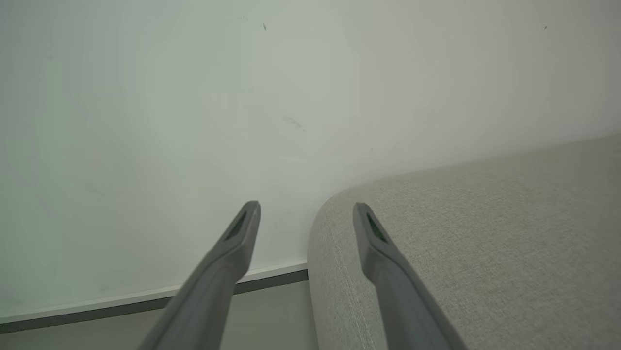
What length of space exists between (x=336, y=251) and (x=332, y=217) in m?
0.066

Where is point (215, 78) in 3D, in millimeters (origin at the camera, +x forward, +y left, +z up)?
(415, 165, 203)

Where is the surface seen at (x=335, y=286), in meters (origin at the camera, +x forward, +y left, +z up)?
(0.269, -0.029, -0.105)

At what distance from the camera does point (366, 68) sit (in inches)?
17.23

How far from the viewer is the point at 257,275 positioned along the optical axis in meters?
0.626

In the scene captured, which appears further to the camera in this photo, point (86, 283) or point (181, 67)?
point (86, 283)

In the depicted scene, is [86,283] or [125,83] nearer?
[125,83]

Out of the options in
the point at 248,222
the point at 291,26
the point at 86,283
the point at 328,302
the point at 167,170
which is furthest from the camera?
the point at 86,283

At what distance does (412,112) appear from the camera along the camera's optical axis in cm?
48.8

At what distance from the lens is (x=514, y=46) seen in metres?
0.446

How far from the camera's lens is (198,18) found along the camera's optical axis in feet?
1.221

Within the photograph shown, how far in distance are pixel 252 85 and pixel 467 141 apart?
0.483 metres

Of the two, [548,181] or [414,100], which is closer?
[548,181]

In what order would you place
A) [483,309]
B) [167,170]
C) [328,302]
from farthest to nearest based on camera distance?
1. [167,170]
2. [328,302]
3. [483,309]

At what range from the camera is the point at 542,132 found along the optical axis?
0.543m

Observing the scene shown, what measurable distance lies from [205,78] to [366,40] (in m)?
0.292

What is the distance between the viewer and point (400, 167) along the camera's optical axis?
1.789ft

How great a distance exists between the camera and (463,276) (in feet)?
0.660

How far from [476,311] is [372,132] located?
390mm

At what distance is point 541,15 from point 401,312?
0.670m

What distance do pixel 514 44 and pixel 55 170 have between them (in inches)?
36.74

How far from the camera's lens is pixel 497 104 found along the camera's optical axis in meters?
0.498

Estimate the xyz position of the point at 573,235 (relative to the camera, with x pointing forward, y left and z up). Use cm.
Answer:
(20.2, -23.9, -3.7)
